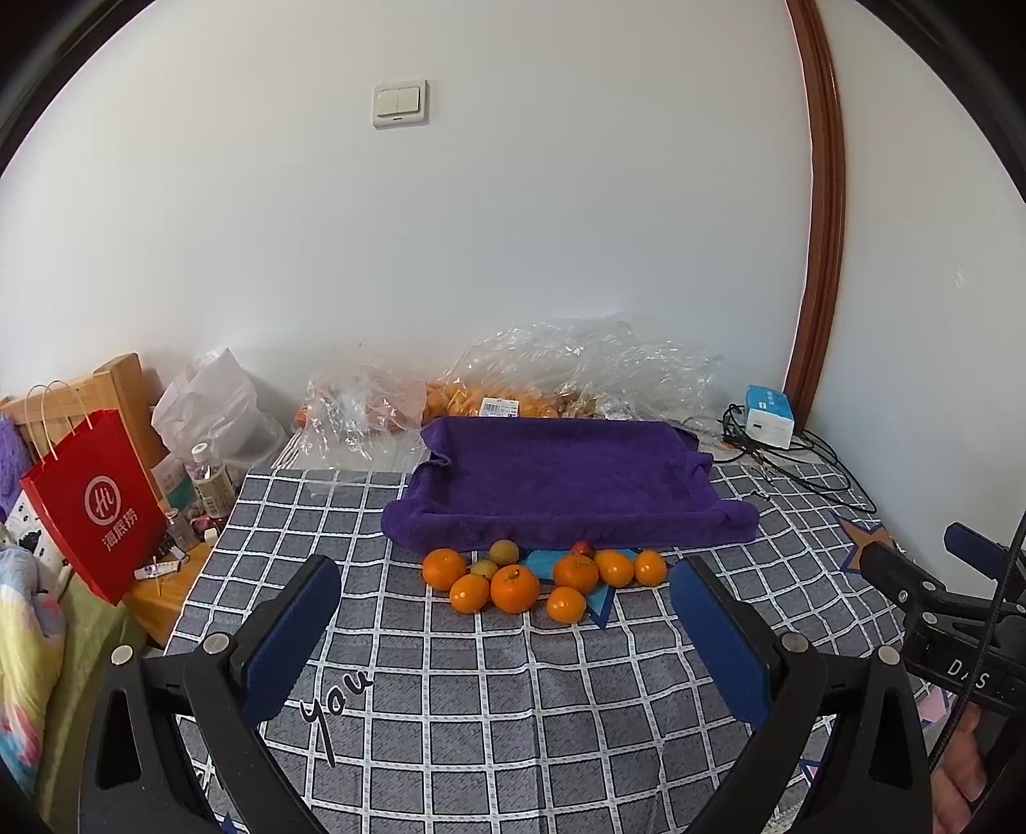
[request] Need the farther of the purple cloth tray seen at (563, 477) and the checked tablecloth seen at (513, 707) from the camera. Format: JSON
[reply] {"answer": "purple cloth tray"}
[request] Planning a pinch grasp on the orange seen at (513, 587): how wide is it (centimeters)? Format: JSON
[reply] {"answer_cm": 4.2}
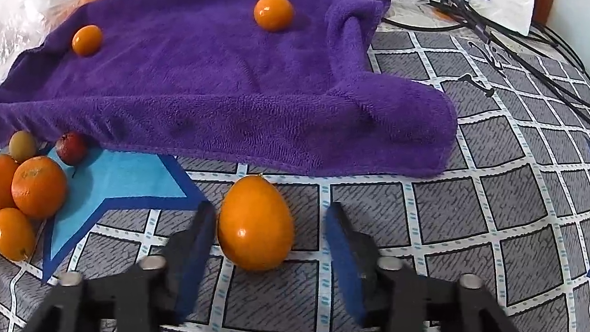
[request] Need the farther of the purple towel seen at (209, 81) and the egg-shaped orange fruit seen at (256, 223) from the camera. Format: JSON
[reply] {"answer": "purple towel"}
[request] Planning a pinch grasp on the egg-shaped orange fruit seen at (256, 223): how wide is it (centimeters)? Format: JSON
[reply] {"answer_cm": 3.1}
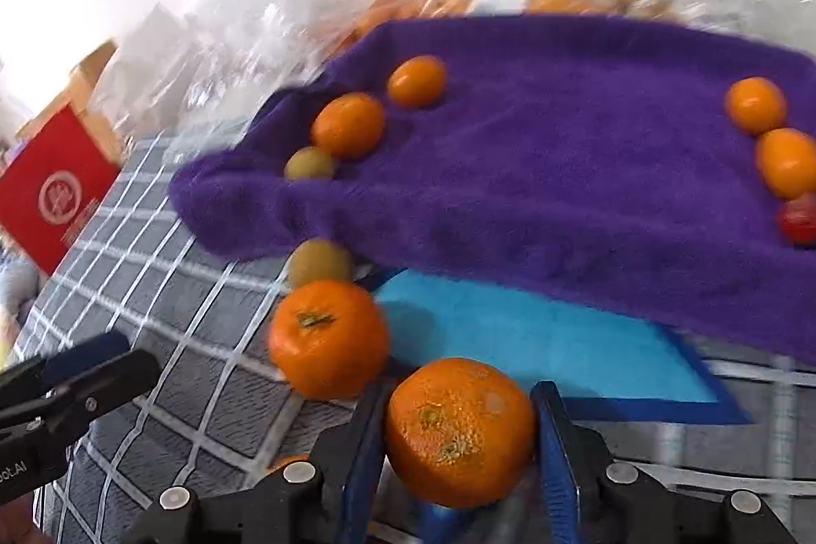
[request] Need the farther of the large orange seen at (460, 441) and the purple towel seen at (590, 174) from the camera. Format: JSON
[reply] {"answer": "purple towel"}
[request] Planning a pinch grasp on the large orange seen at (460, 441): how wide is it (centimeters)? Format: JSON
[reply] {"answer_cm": 3.7}
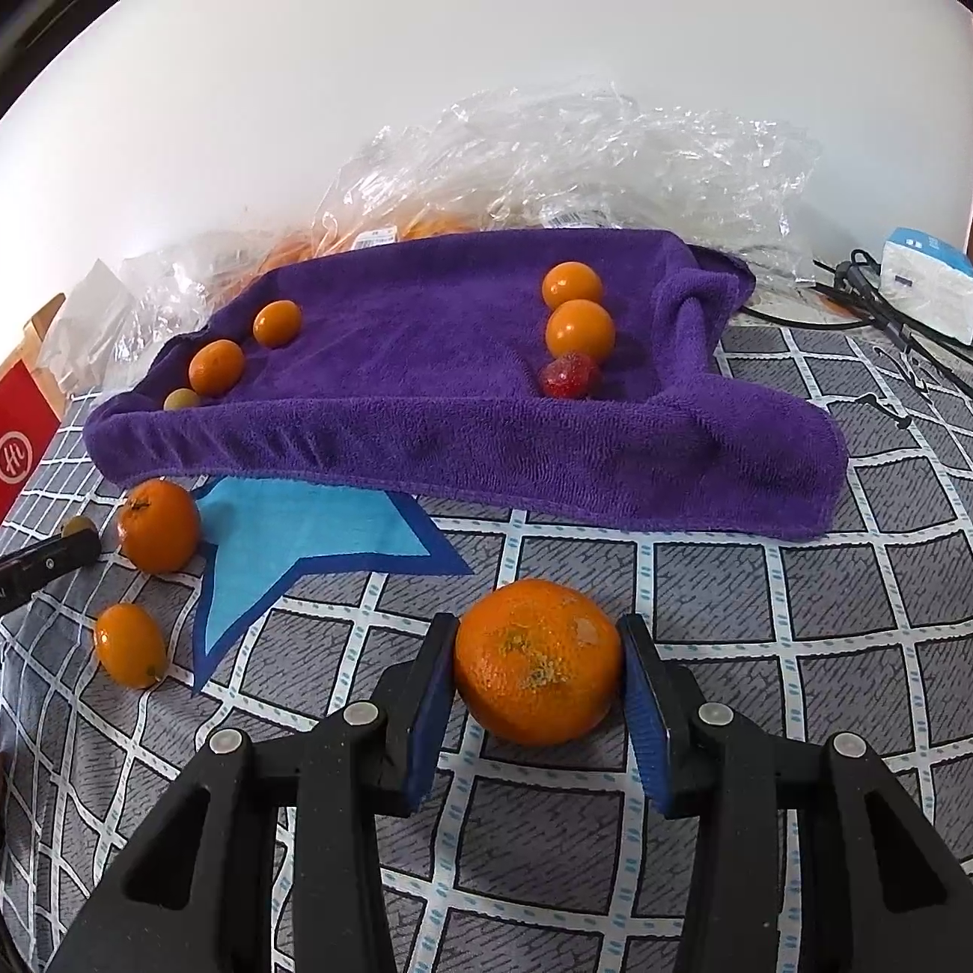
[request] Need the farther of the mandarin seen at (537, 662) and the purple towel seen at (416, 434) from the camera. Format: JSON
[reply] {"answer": "purple towel"}
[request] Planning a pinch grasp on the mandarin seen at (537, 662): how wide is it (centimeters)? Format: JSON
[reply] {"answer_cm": 3.8}
